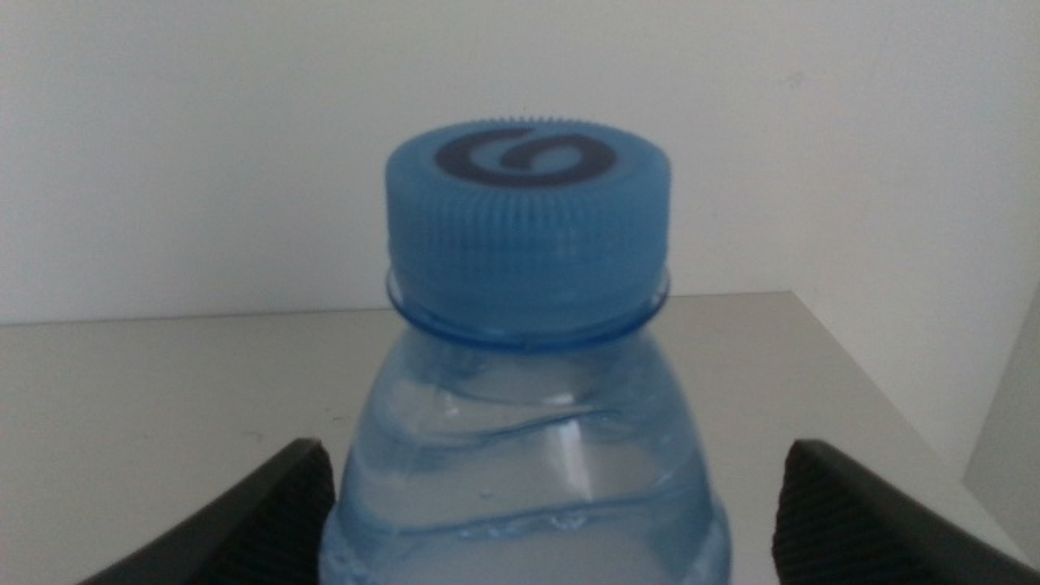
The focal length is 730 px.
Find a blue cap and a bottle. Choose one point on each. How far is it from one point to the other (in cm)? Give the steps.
Blue cap: at (528, 197), depth ≈ 35.0 cm
Bottle: at (525, 476), depth ≈ 26.8 cm
Offset in the image plane ≈ 11.3 cm
Depth offset = 35.0 - 26.8 = 8.2 cm
Distance = √(offset in the image plane² + depth offset²) = √(11.3² + 8.2²) = 14.0 cm
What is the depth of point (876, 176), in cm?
36.3
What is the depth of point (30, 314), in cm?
35.9
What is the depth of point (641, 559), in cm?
23.5
